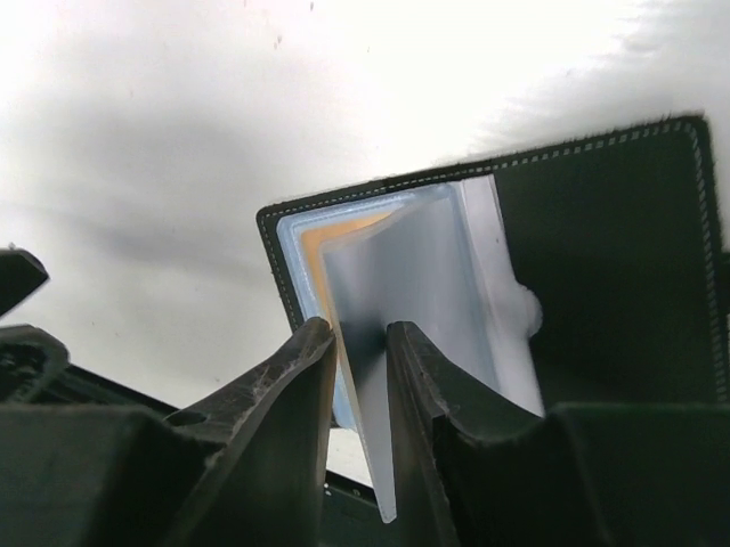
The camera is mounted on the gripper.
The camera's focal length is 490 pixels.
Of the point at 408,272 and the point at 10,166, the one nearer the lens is the point at 408,272.
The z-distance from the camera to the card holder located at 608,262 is 153 mm.
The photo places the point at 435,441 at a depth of 67 mm.
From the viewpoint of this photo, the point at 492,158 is 167 mm away.
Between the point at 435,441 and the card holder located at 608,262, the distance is 111 mm.
